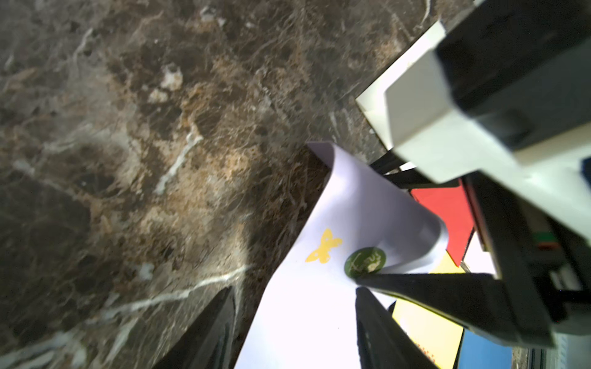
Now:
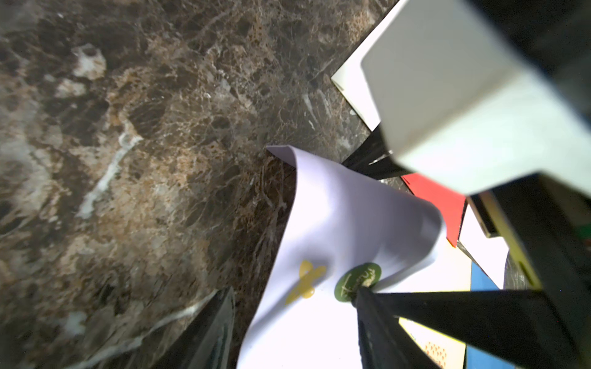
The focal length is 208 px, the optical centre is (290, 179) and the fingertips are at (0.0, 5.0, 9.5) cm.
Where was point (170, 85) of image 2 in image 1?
[226, 98]
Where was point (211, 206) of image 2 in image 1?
[248, 197]
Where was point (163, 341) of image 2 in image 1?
[203, 297]
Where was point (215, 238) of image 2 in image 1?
[248, 223]
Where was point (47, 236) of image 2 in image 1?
[134, 204]
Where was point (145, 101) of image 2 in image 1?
[207, 109]
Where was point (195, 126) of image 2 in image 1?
[242, 132]
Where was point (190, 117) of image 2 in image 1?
[238, 124]
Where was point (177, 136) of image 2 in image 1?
[227, 139]
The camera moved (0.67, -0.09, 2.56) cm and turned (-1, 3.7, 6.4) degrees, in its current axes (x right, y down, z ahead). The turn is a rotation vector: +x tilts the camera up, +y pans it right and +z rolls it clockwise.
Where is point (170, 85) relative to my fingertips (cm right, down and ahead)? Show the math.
Match in image 1: (226, 98)
Lens distortion: small
Without the rotation = (226, 98) rotated by (1, -3.7, -6.4) degrees = (201, 100)
Disparity in x = 201 - 170 = 31 px
Pixels from centre = 201 - 290 = -89 px
Depth = (focal length * move right - pixels from centre * move ahead) / disparity = (208 * 0.67 - (-89) * 2.56) / 31 = (139.36 - (-227.84)) / 31 = 367.2 / 31 = 11.8 cm
Right of the camera ~ -6.8 cm
Down from the camera ~ -5.0 cm
Offset = (right, down, depth) - fingertips = (-6.8, -5.0, 11.8) - (0.0, 5.0, 9.5) = (-6.8, -10.0, 2.3) cm
Between the fingers? no
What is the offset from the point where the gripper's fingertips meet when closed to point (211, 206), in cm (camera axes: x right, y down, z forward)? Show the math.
Match in image 1: (248, 197)
Lens distortion: small
Without the rotation = (248, 197) rotated by (1, -3.7, -6.4) degrees = (236, 199)
Disparity in x = 236 - 211 = 25 px
Pixels from centre = 236 - 290 = -54 px
Depth = (focal length * move right - pixels from centre * move ahead) / disparity = (208 * 0.67 - (-54) * 2.56) / 25 = (139.36 - (-138.24)) / 25 = 277.6 / 25 = 11.1 cm
Right of the camera = (x - centre x) * depth / focal length = (211 - 290) * 11.1 / 208 = -4.2 cm
Down from the camera = (y - centre y) * depth / focal length = (206 - 179) * 11.1 / 208 = 1.4 cm
Offset = (right, down, depth) - fingertips = (-4.2, 1.4, 11.1) - (0.0, 5.0, 9.5) = (-4.2, -3.6, 1.6) cm
Between the fingers? no
